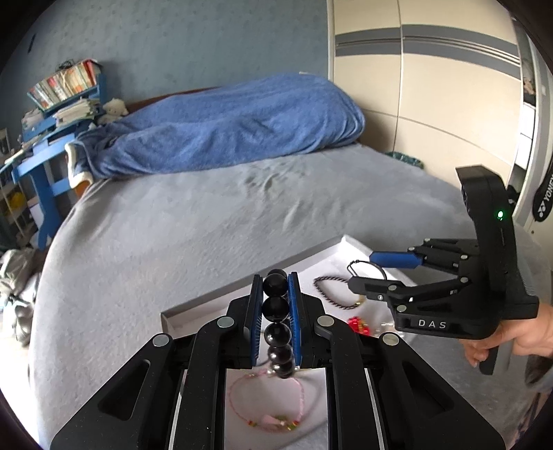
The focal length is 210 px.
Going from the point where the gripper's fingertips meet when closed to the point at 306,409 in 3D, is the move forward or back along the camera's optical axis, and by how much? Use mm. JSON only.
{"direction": "forward", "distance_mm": 22}

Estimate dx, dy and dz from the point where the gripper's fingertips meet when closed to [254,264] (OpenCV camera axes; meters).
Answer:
(-0.035, 0.022, 0.207)

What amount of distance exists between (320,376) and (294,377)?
28mm

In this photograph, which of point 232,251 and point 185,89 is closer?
point 232,251

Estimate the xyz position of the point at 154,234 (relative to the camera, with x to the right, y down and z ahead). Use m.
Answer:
(-0.258, 0.011, 0.399)

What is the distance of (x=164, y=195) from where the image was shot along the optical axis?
0.551 metres

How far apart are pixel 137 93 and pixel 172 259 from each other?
1.470m

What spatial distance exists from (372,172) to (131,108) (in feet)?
4.984

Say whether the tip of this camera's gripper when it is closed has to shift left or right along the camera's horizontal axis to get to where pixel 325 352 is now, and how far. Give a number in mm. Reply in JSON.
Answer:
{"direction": "right", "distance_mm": 17}

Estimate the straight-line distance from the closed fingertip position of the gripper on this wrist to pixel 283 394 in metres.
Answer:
0.139

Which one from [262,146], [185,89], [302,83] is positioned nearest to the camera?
[262,146]

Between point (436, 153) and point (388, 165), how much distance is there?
681mm

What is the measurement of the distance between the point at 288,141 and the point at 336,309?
769 millimetres

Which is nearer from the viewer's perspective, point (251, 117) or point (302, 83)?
point (251, 117)

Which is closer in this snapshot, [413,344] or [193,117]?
[413,344]

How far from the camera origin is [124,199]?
0.542 m

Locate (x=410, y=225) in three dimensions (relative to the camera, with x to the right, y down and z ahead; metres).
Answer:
(0.304, -0.008, 0.415)

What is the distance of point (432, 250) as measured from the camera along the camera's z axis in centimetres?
17.0

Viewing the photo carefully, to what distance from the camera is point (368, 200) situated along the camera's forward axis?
515 mm

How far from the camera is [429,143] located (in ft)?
3.446

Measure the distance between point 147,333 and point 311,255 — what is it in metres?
0.259

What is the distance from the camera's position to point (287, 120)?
0.861m

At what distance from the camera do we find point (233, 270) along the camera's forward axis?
327mm

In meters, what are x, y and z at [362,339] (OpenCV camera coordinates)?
(0.032, 0.041, 0.068)

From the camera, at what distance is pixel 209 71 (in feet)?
3.934

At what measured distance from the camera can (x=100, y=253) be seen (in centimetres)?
33.5

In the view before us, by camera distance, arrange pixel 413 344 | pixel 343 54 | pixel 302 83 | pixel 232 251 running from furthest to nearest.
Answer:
pixel 343 54
pixel 302 83
pixel 232 251
pixel 413 344
